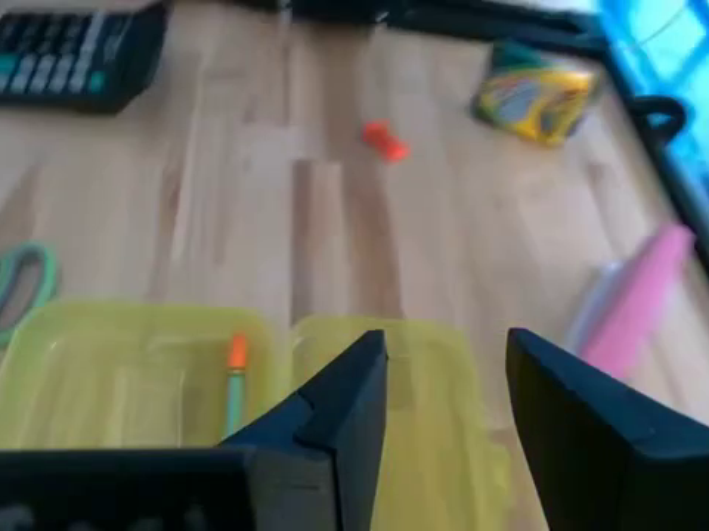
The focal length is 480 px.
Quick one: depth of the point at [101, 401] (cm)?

approx. 31.5 centimetres

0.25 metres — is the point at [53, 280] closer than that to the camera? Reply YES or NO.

NO

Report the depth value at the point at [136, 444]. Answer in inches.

approx. 12.0 inches

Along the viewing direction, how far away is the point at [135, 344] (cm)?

approx. 33.7 centimetres

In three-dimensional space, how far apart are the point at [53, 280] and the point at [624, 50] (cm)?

approx. 71.2 centimetres

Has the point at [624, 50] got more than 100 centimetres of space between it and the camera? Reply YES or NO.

NO

